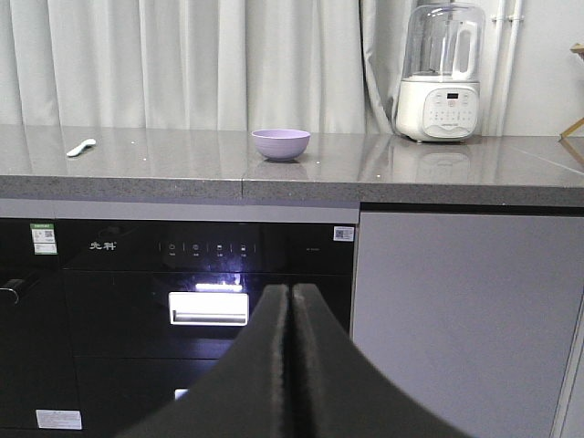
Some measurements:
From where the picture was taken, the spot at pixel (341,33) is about 140 centimetres away.
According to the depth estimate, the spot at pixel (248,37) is 141 centimetres from the camera.
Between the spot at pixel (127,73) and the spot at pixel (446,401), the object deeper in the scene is the spot at pixel (127,73).
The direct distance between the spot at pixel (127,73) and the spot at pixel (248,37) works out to 40 centimetres.
